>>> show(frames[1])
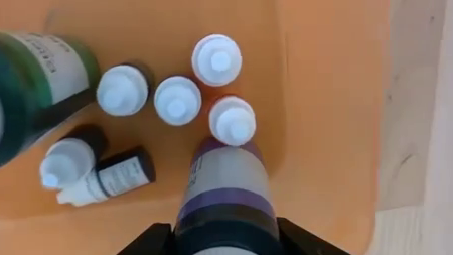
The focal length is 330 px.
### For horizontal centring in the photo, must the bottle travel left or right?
right

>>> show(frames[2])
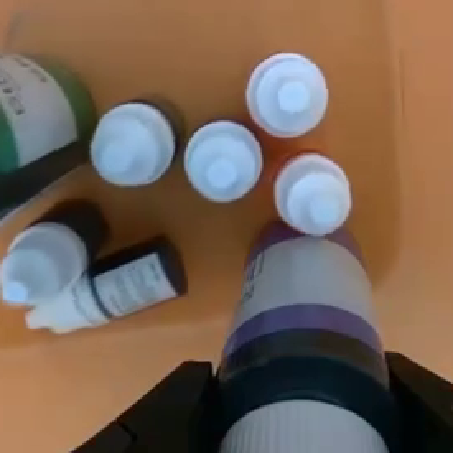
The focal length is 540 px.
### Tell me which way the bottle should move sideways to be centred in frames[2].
right

